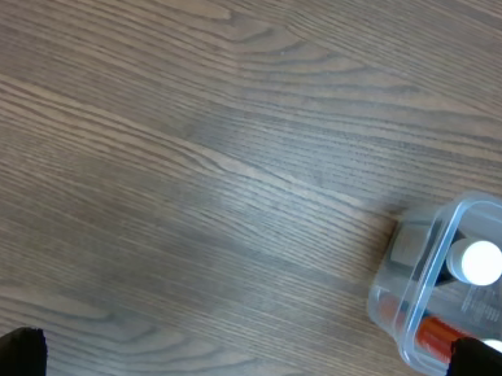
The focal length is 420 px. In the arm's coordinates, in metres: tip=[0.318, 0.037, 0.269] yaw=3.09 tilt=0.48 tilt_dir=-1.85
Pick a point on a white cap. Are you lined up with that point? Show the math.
White cap: at (475, 256)
Where the gripper would land: (206, 245)
Gap right in the image ≈ 0.171 m
Gap up in the image ≈ 0.004 m
Image right, in the arm's axes = (cos(yaw), sin(yaw)) = (cos(3.09), sin(3.09)) = (-0.999, 0.052)
Image up, in the arm's axes = (-sin(yaw), cos(yaw)) = (-0.052, -0.999)
Move = gap right × image right + gap up × image up = 0.171 × (-0.999, 0.052) + 0.004 × (-0.052, -0.999) = (-0.171, 0.005) m
New position = tip + move = (0.318, 0.037) + (-0.171, 0.005) = (0.147, 0.042) m
Length of the move = √((-0.171)² + 0.005²) = 0.171 m
Lined up (within 0.02 m)? 0.171 ≥ 0.02, so no
